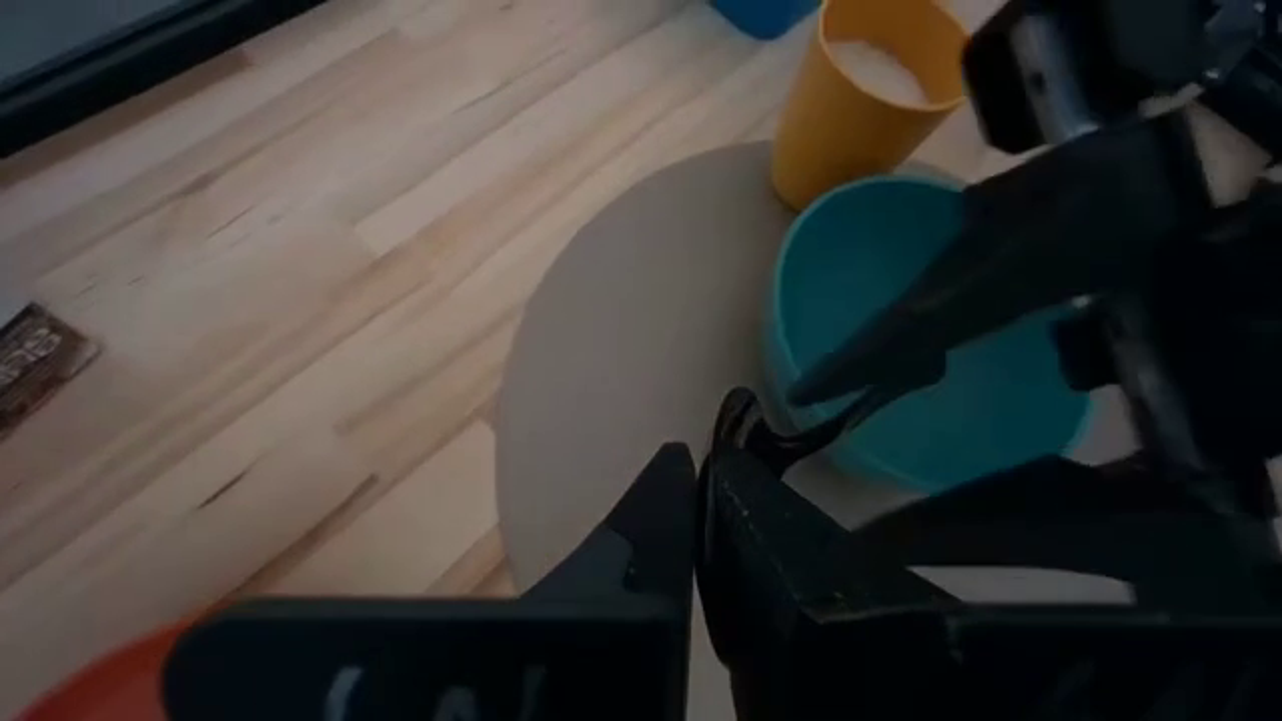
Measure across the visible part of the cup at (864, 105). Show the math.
True size ≈ 6.6 cm
Edge pixels: (796, 80), (931, 130)
Size in pixels = √((931 - 796)² + (130 - 80)²) = 144 px
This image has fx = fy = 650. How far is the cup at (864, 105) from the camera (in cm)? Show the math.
Distance = focal length · true size / size in pixels = 650 · 6.6 / 144 = 29.8 cm
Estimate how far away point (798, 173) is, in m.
0.341
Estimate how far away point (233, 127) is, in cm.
33.1
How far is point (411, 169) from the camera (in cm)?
34.4
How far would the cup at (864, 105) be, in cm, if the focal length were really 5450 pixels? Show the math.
Distance = focal length · true size / size in pixels = 5450 · 6.6 / 144 = 249.8 cm
